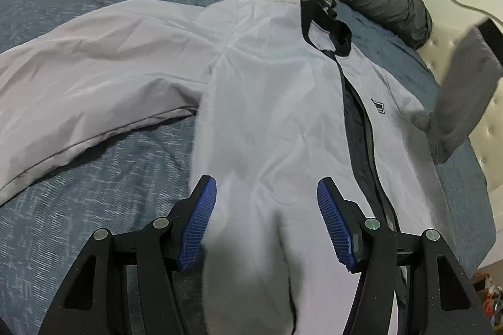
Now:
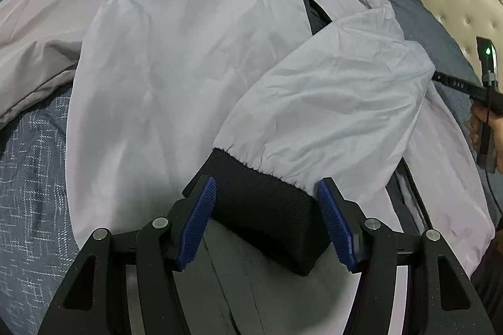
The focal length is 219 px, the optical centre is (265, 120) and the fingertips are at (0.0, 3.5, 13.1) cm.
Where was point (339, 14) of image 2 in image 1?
[365, 95]
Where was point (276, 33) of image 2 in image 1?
[325, 114]
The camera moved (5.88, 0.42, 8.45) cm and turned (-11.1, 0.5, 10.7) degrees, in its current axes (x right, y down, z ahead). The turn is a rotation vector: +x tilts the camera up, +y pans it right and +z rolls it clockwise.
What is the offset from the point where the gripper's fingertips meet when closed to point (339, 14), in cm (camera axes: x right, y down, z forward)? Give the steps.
In image 1: (365, 95)
Lens distortion: too large to triangulate
Depth by eye ≈ 28.4 cm
Right of the camera ≈ 10.9 cm
Down from the camera ≈ -15.6 cm
Offset = (right, down, depth) − fingertips = (10.9, -15.6, 28.4) − (0.0, 3.5, 13.1) = (10.9, -19.1, 15.3) cm
Is that point where the fingertips would close? no
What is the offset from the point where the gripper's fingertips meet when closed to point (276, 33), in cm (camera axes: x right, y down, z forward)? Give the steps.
In image 1: (325, 114)
Lens distortion: small
Without the rotation = (325, 114) rotated by (11.1, -0.5, -10.7) degrees = (318, 60)
Shift in x = 318 − 276 = 42 px
Pixels from centre = 318 − 265 = 53 px
Depth = (focal length × move right − pixels from centre × move ahead) ÷ shift = (219 × 5.88 − 53 × 8.45) ÷ 42 = (1287.72 − 447.85) ÷ 42 = 839.87 ÷ 42 = 20.0 cm
Right of the camera ≈ 1.0 cm
Down from the camera ≈ -8.4 cm
Offset = (right, down, depth) − fingertips = (1.0, -8.4, 20.0) − (0.0, 3.5, 13.1) = (1.0, -11.9, 6.9) cm
Is that point where the fingertips would close? no
